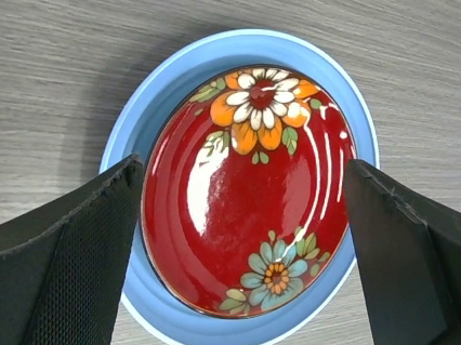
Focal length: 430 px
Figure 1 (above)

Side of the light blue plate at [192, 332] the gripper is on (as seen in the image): right
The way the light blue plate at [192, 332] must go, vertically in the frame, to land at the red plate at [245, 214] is up.
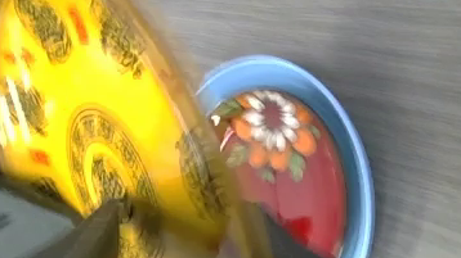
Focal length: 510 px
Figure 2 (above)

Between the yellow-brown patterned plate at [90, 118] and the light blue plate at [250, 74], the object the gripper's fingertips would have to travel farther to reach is the light blue plate.
